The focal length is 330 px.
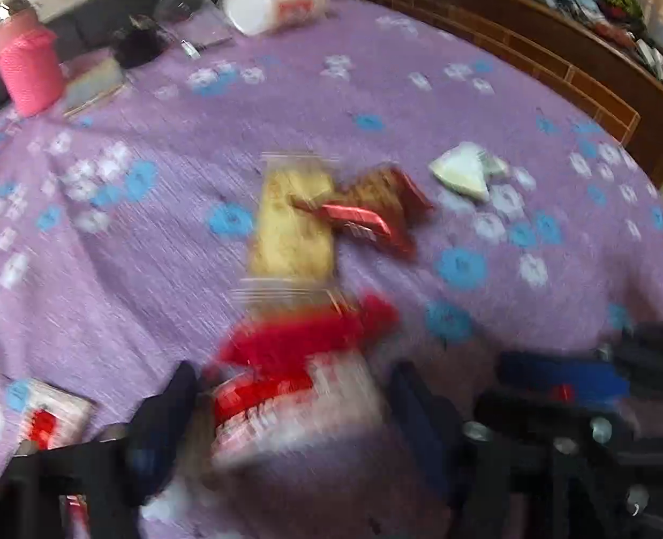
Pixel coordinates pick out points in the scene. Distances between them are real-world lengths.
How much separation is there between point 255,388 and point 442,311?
8.5 cm

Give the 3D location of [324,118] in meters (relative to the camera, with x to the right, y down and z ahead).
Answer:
(-0.003, -0.106, 0.214)

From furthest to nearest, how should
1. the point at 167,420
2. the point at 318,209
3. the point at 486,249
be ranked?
the point at 486,249 → the point at 318,209 → the point at 167,420

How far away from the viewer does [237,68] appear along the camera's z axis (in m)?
0.265

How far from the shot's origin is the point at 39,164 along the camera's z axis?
0.189 metres

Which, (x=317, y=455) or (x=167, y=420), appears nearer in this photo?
(x=167, y=420)

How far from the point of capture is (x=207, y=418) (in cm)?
10.8

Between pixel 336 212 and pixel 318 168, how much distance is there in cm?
5.2

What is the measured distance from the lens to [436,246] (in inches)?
6.26

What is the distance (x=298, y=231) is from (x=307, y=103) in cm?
13.3

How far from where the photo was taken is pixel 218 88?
0.793 feet

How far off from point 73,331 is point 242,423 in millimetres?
99

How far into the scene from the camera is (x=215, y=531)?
0.086 m

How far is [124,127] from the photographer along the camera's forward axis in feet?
0.690

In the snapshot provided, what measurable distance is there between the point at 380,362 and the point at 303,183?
0.313 feet

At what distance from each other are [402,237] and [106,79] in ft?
1.222

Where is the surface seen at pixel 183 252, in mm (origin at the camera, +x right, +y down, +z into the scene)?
(-71, -9, 148)

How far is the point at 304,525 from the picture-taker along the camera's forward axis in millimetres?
91

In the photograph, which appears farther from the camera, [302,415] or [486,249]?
[486,249]

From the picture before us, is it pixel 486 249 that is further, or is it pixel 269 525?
pixel 486 249

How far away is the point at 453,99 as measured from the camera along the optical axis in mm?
242

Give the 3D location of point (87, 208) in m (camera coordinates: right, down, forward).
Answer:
(-0.147, -0.039, 0.158)

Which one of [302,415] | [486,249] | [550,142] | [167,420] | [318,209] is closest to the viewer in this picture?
[167,420]
